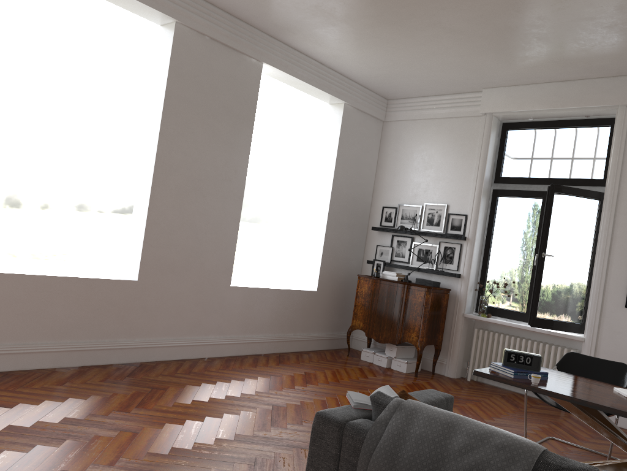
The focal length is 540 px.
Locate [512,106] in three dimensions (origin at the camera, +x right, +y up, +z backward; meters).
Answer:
(2.62, 1.85, -7.15)

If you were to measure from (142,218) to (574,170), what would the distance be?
17.6 feet

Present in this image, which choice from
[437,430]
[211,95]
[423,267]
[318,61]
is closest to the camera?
[437,430]

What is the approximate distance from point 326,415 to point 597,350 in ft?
15.7

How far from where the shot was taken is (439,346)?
7498 mm

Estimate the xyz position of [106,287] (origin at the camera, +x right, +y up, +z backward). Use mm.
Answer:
(-2099, -410, -5497)

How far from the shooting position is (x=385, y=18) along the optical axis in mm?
5724

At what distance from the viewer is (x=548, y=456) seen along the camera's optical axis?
229 cm

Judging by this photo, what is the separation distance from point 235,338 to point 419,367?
2.64 metres

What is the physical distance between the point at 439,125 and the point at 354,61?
1.72 metres

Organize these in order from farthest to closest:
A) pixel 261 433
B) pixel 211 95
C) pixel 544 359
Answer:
pixel 544 359 > pixel 211 95 > pixel 261 433

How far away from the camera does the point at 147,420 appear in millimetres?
4163

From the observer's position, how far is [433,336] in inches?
289

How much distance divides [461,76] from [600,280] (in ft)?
10.1

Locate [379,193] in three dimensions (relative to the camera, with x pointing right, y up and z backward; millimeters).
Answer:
(1043, 853, -8606)

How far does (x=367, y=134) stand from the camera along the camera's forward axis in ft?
27.6

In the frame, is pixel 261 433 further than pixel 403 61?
No

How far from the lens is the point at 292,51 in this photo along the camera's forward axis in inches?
275

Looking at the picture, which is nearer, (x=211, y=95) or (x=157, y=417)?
(x=157, y=417)

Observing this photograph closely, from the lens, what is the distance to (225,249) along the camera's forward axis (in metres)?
6.59

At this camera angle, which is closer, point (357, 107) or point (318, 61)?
point (318, 61)

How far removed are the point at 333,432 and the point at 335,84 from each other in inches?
231

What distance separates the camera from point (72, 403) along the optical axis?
428 centimetres
